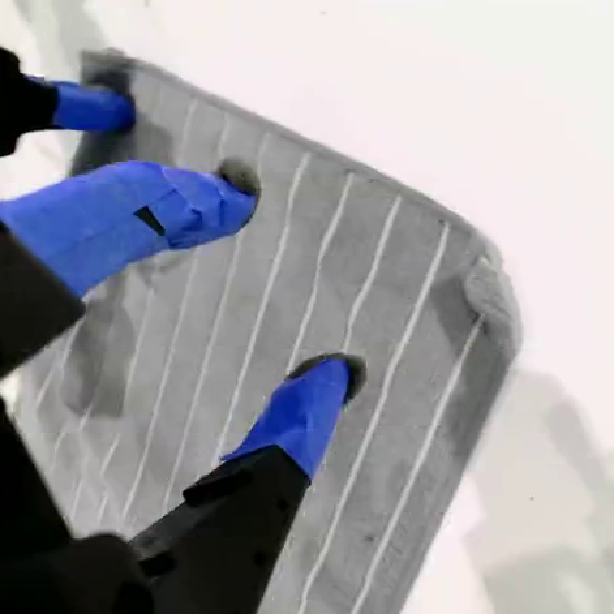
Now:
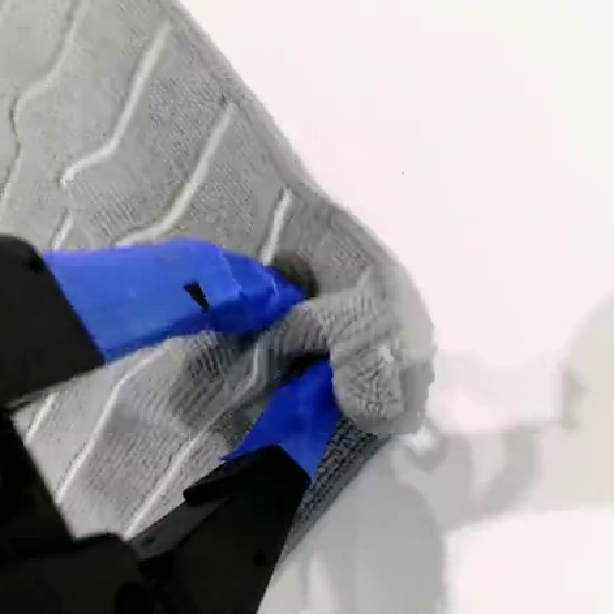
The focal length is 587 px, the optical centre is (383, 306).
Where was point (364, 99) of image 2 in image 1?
[494, 160]
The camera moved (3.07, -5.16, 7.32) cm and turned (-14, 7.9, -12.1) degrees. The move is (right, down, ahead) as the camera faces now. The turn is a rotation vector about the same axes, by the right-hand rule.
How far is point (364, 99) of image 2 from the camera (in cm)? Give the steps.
Match in image 1: (494, 160)
Lens distortion: small
With the camera's turn undone = (494, 160) rotated by (14, -7.9, 12.1) degrees = (464, 21)
Disparity in x = 464 - 364 = 100 px
Pixels from centre = 464 - 383 = 81 px
Depth = (focal length × move right - pixels from centre × move ahead) / disparity = (587 × 3.07 - 81 × 7.32) / 100 = (1802.09 - 592.92) / 100 = 1209.17 / 100 = 12.1 cm
